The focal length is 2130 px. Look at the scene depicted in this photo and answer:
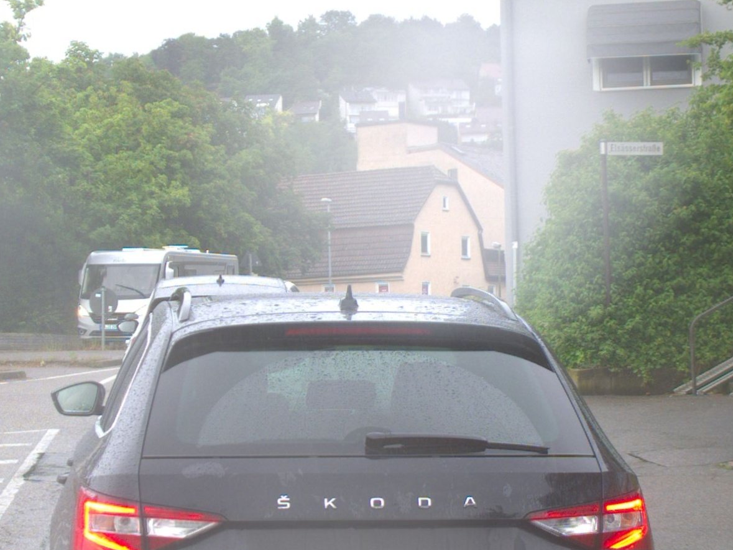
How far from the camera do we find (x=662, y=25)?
107 feet

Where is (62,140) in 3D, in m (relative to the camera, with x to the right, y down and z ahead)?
(-8.01, -3.53, 55.97)

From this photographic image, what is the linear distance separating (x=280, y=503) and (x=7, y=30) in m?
48.9

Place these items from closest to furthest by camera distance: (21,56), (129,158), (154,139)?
(21,56), (129,158), (154,139)

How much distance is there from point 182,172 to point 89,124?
5.25 meters

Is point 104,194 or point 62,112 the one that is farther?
point 104,194

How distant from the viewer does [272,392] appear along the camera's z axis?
17.2 feet

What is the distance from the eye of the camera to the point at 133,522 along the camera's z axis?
5.29m

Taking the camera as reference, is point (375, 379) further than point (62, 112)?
No

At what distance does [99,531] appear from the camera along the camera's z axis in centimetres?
536

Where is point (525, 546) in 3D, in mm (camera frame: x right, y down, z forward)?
(396, 672, 5316)

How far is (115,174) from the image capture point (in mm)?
60528

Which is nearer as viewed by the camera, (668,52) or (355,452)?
(355,452)

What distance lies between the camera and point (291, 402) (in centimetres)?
528

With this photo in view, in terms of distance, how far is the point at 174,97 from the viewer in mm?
79283

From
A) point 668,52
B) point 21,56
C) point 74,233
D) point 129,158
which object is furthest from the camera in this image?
point 129,158

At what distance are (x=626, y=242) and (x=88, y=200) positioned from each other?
36.9 m

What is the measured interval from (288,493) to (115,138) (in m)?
57.4

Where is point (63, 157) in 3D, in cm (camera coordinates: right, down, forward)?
(-783, -301, 5476)

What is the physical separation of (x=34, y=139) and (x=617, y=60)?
23909 mm

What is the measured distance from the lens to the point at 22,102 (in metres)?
53.4

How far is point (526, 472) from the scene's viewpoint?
5424mm

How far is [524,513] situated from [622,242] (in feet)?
64.7
